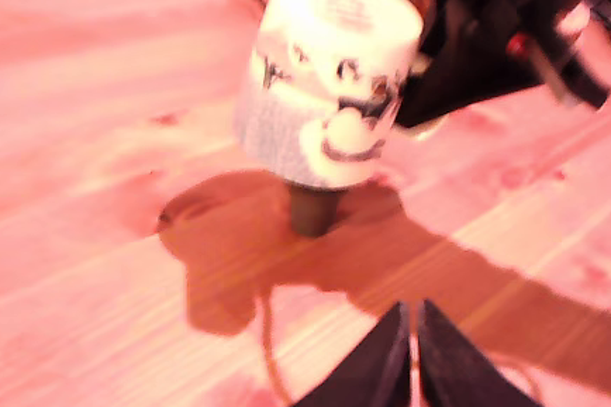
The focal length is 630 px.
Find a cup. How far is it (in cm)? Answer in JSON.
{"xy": [335, 47], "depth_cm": 27.4}
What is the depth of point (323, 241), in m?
0.364
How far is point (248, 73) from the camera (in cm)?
30.3
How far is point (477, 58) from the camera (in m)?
0.305
